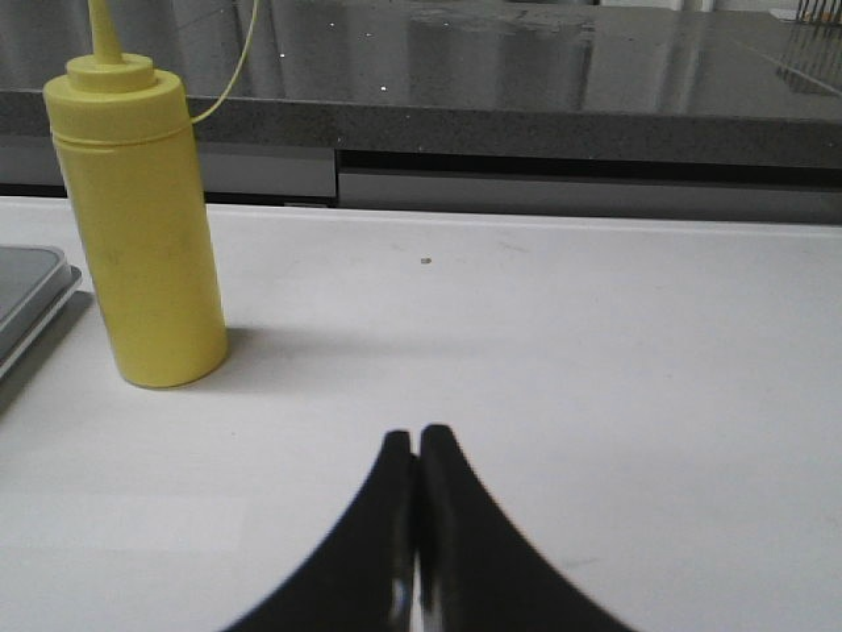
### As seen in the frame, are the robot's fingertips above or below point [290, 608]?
above

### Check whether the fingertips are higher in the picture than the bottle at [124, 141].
no

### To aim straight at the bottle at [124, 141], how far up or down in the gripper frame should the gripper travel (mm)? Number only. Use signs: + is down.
-35

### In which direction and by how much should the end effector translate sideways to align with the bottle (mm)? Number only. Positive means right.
-134

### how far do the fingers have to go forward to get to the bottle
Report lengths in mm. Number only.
197

